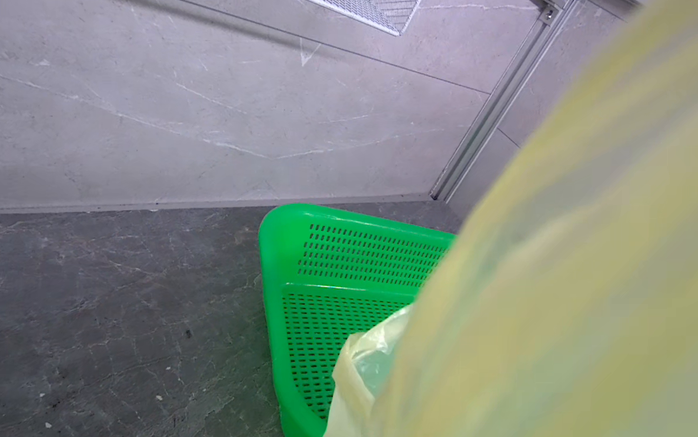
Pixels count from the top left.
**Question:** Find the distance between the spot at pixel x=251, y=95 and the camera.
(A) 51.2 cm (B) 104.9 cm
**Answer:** (A)

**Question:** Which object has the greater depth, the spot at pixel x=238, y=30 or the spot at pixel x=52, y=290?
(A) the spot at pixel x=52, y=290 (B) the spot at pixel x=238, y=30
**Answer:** (B)

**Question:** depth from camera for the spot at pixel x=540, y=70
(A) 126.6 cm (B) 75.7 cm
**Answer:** (B)

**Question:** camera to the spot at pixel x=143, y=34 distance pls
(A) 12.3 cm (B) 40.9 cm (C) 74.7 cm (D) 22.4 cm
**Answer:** (B)

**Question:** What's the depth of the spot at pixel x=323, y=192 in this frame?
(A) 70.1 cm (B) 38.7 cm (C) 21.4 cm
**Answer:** (A)

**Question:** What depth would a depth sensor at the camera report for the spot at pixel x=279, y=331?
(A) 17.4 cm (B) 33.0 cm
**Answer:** (B)

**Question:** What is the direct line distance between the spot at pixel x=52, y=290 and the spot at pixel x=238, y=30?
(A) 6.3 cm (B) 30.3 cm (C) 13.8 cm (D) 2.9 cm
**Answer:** (B)

